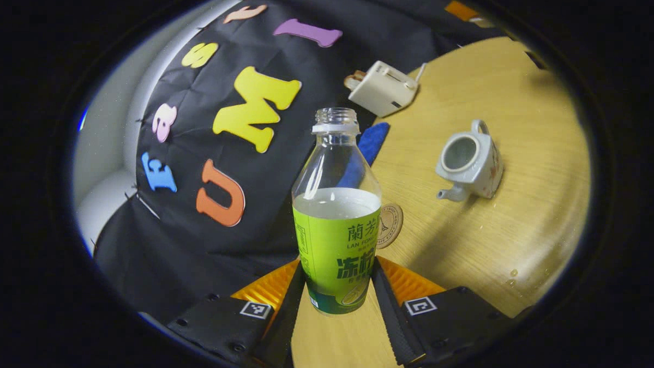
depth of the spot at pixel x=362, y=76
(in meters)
0.406
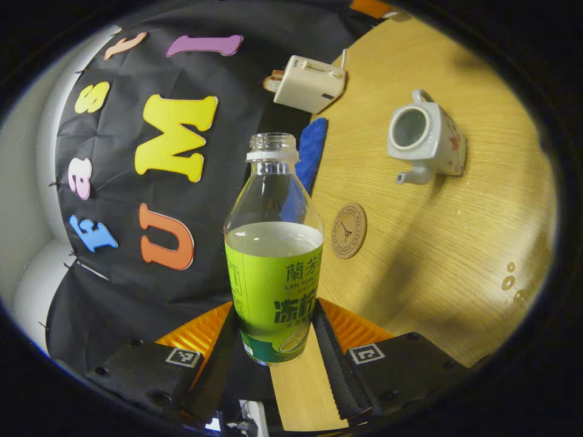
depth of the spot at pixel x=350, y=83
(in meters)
0.370
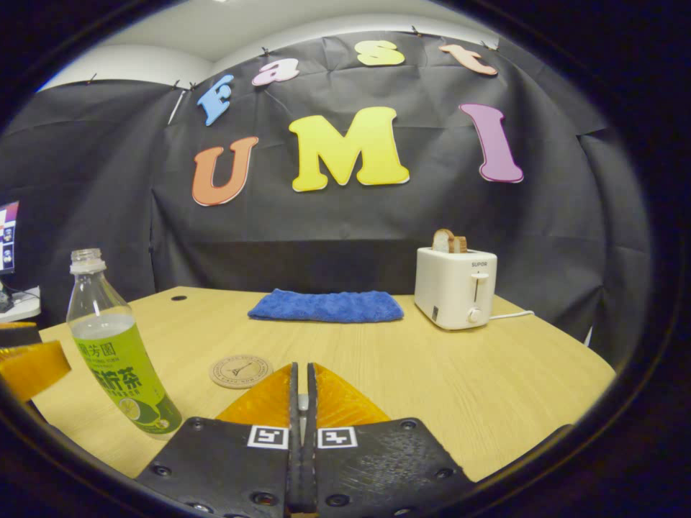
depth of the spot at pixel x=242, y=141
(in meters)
0.735
